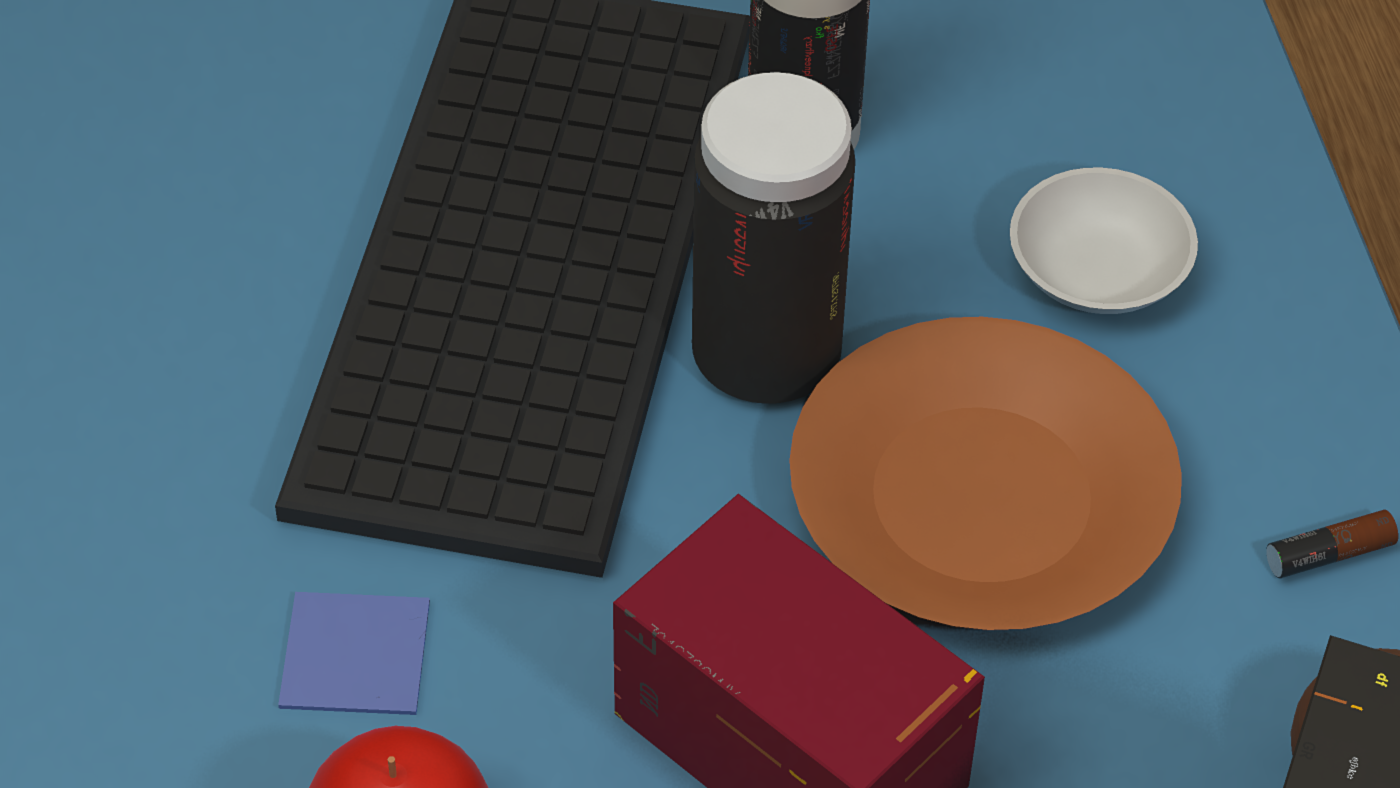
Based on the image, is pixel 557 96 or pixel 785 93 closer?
pixel 785 93

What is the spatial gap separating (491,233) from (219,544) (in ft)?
0.586

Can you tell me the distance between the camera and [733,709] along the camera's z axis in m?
1.149

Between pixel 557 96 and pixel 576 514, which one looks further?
pixel 557 96

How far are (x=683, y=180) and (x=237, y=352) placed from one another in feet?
0.656

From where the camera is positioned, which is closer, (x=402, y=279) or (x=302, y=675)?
(x=302, y=675)

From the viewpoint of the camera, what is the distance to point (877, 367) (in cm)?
130.9

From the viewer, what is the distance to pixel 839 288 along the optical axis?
4.196 ft

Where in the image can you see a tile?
(354, 653)

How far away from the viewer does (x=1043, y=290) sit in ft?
4.371

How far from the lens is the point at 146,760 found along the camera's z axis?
3.971ft

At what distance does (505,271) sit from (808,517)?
0.175 meters

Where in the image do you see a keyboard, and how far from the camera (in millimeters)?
(518, 284), 1333 millimeters

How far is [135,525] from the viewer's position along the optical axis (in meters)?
1.277

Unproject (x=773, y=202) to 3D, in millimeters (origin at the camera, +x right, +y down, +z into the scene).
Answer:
(27, -72, 1222)

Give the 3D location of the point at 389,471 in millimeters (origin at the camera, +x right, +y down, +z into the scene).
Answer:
(-121, 30, 1273)

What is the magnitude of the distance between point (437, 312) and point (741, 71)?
0.197 meters

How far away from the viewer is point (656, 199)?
1.363 m

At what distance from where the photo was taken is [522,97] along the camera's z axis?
1398 millimetres
